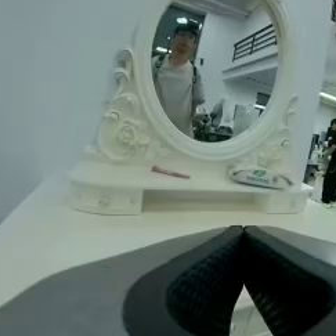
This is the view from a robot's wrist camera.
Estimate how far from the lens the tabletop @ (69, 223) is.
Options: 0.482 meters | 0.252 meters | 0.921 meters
0.482 meters

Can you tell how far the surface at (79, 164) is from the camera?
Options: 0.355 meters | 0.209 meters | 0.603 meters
0.603 meters

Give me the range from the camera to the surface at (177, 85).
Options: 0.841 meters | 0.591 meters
0.591 meters

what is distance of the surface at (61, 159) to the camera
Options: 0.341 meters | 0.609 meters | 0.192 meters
0.609 meters

